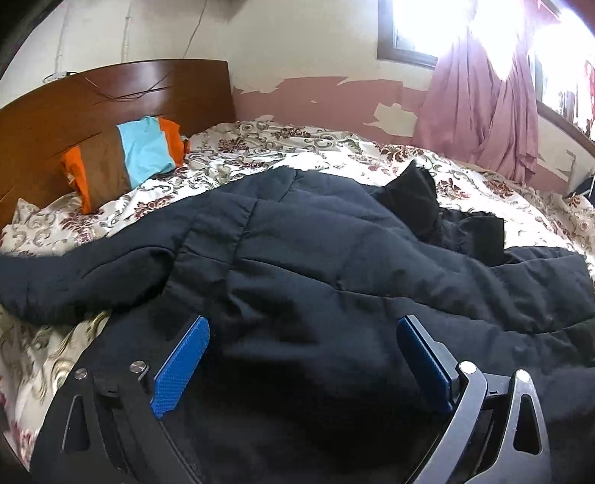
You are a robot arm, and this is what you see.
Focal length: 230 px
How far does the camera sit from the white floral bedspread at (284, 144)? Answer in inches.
The distance between the lens and the white floral bedspread at (284, 144) is 35.6 inches.
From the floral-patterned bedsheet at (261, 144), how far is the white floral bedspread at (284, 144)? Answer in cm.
The direct distance between the floral-patterned bedsheet at (261, 144) and the white floral bedspread at (284, 144) works out to 11.1 centimetres.
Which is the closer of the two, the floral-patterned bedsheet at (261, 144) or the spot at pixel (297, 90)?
Between the floral-patterned bedsheet at (261, 144) and the spot at pixel (297, 90), the one closer to the camera is the floral-patterned bedsheet at (261, 144).
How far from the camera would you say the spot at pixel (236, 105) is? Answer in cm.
The distance from the camera to the spot at pixel (236, 105) is 128.6 centimetres.
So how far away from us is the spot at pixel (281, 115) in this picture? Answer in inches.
In this image, the depth of the spot at pixel (281, 115) is roughly 48.4 inches.
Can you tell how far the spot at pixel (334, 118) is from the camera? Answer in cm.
Measured from the camera, the spot at pixel (334, 118) is 112.5 centimetres away.
